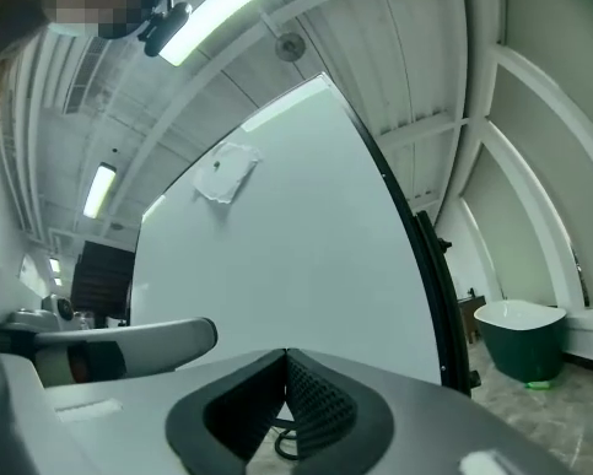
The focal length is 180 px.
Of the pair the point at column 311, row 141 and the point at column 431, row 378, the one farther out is the point at column 311, row 141.
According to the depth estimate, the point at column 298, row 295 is 12.2 in from the camera.
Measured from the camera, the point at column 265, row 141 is 19.3 in away.
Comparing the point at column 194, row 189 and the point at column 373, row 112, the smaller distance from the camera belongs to the point at column 194, row 189.
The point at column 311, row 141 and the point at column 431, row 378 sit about 19.4 in from each other.
